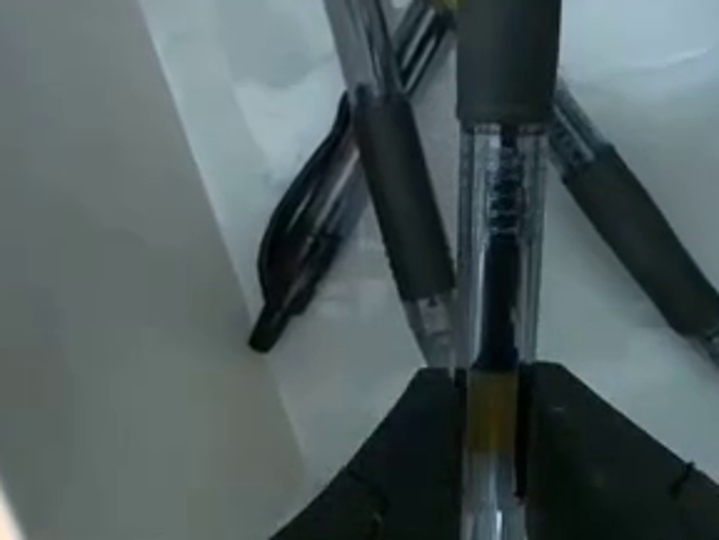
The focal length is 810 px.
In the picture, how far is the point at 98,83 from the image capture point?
14.7 centimetres

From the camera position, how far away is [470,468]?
0.308ft

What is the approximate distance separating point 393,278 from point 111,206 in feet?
0.185

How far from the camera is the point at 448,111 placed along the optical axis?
157 mm

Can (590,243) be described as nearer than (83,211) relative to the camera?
No

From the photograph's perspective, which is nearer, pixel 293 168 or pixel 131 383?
pixel 131 383

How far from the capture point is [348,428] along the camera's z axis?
0.173m

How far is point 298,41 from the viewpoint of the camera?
0.159 m

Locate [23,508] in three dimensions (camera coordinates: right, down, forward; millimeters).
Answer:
(-44, 31, 108)

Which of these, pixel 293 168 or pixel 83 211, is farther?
pixel 293 168

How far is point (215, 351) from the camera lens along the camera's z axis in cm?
15.8

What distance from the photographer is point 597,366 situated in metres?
0.164

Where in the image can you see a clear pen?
(495, 181)

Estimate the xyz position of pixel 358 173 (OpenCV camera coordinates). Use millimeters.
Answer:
(0, -19, 162)

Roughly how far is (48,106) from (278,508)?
86 mm

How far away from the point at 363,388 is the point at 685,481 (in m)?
0.103

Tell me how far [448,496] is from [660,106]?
0.353ft

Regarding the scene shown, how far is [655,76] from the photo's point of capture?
0.488 ft
